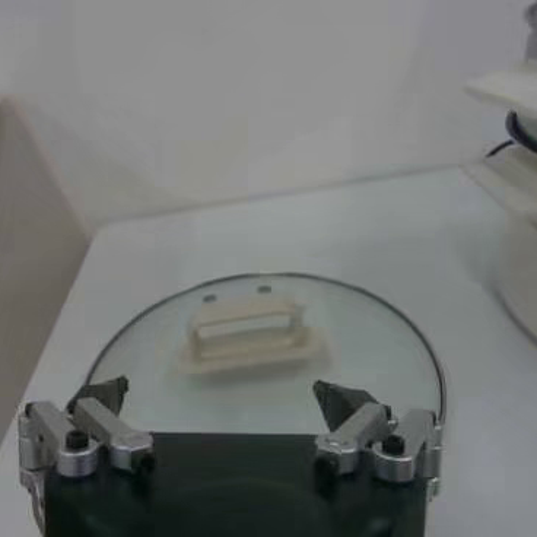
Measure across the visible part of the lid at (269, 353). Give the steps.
Physical size ≈ 28.1 cm
Edges: (101, 353), (432, 353)
Size in pixels = 432 - 101 = 331 px
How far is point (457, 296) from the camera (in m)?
0.421
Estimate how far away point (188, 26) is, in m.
0.566
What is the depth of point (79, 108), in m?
0.622
